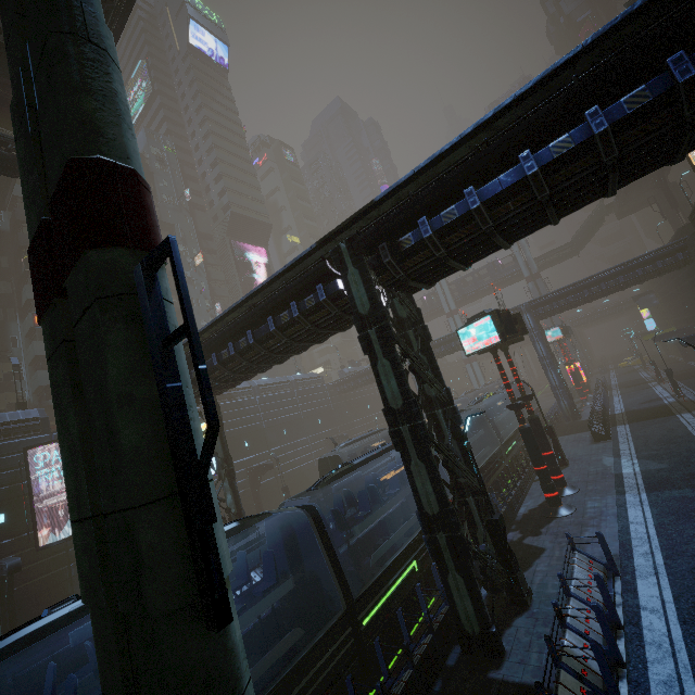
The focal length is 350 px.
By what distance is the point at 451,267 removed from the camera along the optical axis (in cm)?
1066

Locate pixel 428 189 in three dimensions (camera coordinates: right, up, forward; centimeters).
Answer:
(212, 413, 909)

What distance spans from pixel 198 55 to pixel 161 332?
8932 centimetres

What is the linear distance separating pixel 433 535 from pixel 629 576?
19.9 ft

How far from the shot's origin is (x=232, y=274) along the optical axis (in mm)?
58875

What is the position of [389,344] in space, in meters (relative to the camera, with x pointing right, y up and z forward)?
(1.22, 0.08, 10.18)

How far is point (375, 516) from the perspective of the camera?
1153cm

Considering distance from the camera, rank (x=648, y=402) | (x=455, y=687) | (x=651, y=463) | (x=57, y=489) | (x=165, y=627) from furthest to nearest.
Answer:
(x=648, y=402), (x=57, y=489), (x=651, y=463), (x=455, y=687), (x=165, y=627)

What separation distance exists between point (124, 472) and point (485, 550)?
10.3 m

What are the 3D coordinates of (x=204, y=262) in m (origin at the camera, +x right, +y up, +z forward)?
(-24.10, 14.39, 58.66)

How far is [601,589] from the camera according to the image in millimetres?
8555

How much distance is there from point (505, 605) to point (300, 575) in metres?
6.44

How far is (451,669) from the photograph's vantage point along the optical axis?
28.9 ft

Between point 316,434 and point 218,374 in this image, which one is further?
point 316,434

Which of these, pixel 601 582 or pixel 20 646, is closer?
pixel 20 646

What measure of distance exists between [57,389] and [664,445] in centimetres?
2653

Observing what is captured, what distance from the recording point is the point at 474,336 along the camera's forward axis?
17.1 m

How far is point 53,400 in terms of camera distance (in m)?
4.34

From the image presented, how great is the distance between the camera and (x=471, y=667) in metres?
8.69

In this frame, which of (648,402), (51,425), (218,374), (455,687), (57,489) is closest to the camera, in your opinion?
(455,687)

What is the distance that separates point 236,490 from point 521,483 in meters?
15.6

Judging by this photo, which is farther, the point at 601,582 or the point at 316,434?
the point at 316,434

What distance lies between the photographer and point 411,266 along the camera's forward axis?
33.7 feet
